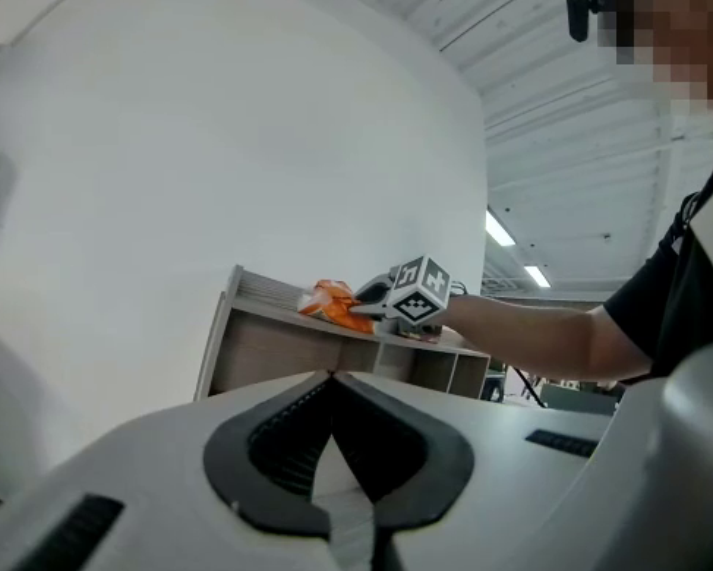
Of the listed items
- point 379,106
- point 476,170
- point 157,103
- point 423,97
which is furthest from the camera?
point 476,170

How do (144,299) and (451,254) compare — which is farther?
(451,254)

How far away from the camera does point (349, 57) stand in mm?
543

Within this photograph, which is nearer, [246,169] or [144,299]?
[144,299]

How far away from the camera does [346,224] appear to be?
556 mm

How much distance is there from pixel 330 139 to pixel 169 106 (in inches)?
16.18

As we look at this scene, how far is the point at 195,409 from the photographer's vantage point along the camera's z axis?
0.064m

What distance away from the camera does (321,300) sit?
44.0cm

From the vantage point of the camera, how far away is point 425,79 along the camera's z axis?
0.776 m

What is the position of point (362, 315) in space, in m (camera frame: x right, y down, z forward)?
(0.012, 0.059, 0.438)

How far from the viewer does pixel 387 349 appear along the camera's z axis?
656 millimetres

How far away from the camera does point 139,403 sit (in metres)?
0.305

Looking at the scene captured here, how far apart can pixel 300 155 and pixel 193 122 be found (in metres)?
0.265

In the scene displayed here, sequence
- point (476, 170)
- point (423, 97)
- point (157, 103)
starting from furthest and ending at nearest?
1. point (476, 170)
2. point (423, 97)
3. point (157, 103)

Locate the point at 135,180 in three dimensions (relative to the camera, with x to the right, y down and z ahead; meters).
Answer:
(-0.432, -0.200, 0.280)

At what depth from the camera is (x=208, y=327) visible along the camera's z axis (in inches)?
15.21

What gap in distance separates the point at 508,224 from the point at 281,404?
11.247 feet

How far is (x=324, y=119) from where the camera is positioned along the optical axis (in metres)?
0.505

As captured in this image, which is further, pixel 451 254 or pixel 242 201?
pixel 451 254

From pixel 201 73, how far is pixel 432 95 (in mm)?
949

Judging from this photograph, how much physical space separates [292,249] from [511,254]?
4095 mm

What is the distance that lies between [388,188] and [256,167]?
1.275 ft

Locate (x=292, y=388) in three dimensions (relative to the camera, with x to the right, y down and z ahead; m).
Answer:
(-0.028, 0.047, 0.094)
